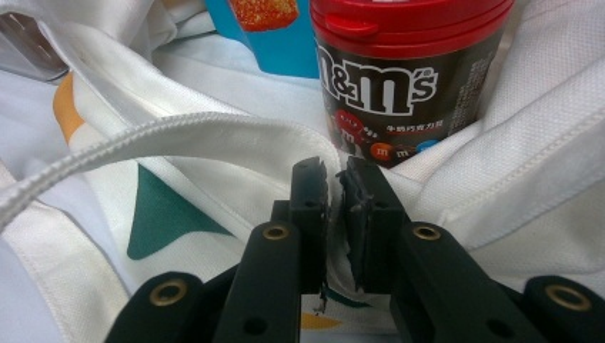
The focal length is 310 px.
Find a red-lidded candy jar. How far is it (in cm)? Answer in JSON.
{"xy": [403, 75], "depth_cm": 9.5}
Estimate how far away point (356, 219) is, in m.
0.08
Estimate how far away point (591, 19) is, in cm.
9.2
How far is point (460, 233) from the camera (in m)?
0.08
